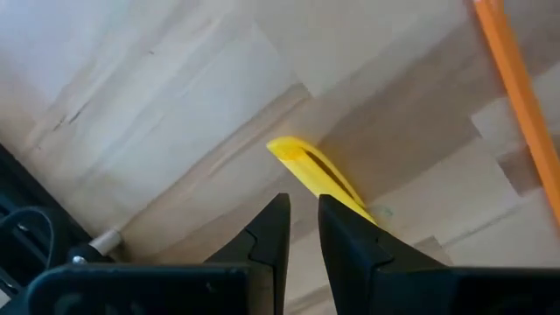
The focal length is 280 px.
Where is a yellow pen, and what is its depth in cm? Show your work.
Position in the image: (315, 169)
Edge pixels: (313, 194), (337, 169)
Size in pixels = √((337 − 313)² + (194 − 169)²) = 35 px
Real size ≈ 1.6 cm
Distance = focal length × real size ÷ size in pixels = 280 × 1.6 ÷ 35 = 12.8 cm
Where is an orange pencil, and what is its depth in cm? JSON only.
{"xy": [516, 83], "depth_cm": 10.6}
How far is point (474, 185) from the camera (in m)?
0.12
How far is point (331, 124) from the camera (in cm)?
12.8
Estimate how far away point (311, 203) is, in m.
0.14
